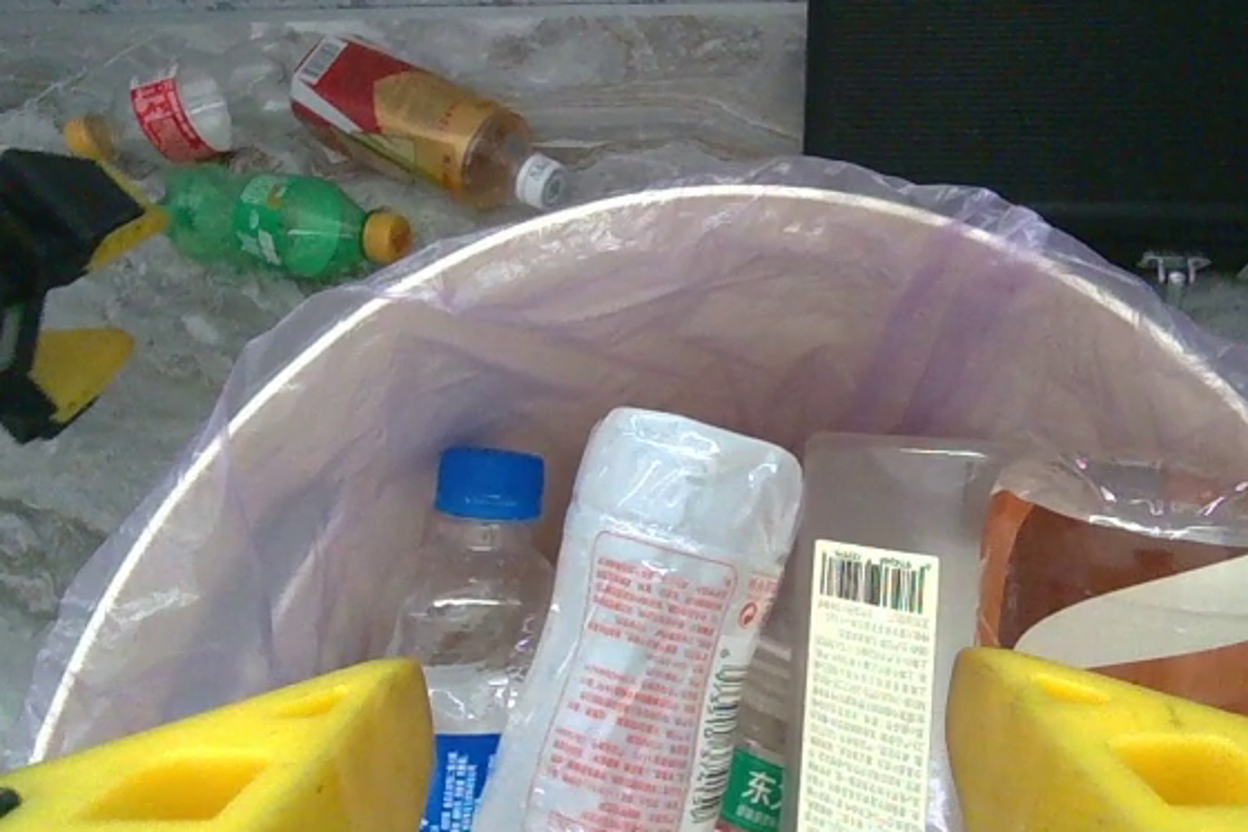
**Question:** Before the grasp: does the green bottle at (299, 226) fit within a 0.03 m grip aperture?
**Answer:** no

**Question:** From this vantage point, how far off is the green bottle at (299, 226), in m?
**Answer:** Looks like 0.512 m.

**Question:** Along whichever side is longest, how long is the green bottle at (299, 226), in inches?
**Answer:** Looks like 6.3 in.

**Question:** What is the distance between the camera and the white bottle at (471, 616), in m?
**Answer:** I'd estimate 0.235 m.

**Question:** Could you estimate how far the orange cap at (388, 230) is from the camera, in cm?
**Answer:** The orange cap at (388, 230) sits about 51.6 cm away.

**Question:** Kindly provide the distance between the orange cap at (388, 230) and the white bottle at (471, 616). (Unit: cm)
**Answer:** approx 33.9 cm

